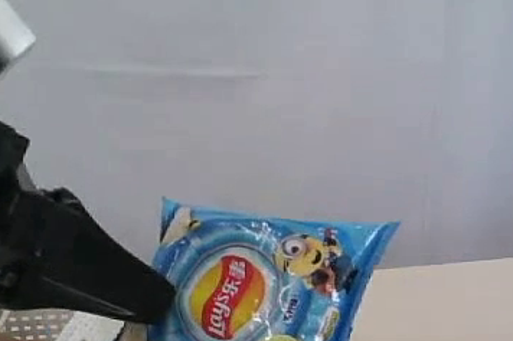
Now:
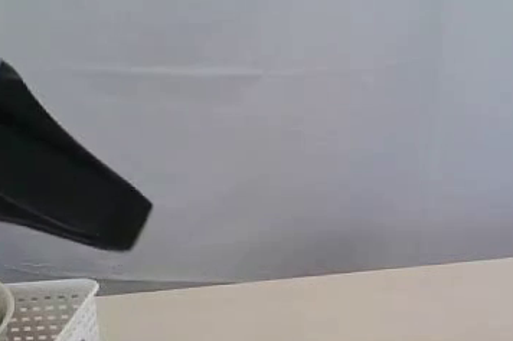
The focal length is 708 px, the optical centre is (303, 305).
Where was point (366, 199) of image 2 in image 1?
[364, 198]
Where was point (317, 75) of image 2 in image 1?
[316, 75]
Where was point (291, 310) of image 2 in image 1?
hidden
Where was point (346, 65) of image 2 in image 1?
[344, 65]
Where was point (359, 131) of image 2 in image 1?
[357, 131]
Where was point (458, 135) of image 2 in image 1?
[456, 136]
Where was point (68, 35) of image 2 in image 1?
[66, 33]
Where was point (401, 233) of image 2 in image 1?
[398, 233]
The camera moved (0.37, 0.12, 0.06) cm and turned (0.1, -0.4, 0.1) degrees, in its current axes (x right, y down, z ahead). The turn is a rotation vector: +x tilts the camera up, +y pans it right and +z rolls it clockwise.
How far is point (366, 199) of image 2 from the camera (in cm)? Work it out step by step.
Same point in image 1: (364, 198)
Lens distortion: small
Corrected for the turn = (364, 198) rotated by (-0.1, 0.4, -0.1) degrees = (369, 199)
Shift in x = 369 - 366 = 3 px, too small to triangulate
Depth ~ 81.1 cm
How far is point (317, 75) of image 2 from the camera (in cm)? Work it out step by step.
Same point in image 1: (316, 75)
Lens distortion: small
Corrected for the turn = (316, 75) rotated by (-0.1, 0.4, -0.1) degrees = (321, 76)
Shift in x = 321 - 317 = 4 px, too small to triangulate
Depth ~ 74.2 cm
